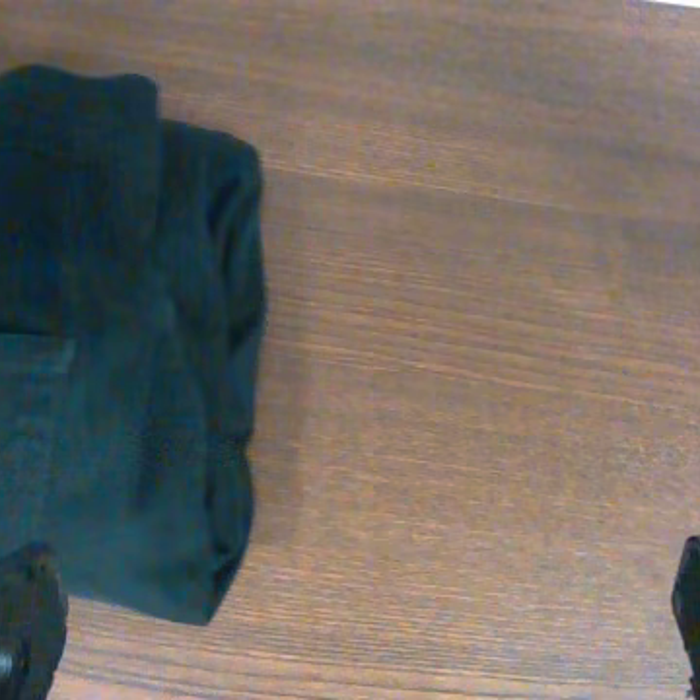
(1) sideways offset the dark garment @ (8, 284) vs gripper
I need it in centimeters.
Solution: I'd say 13.8 centimeters left.
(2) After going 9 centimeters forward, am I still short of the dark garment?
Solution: Yes
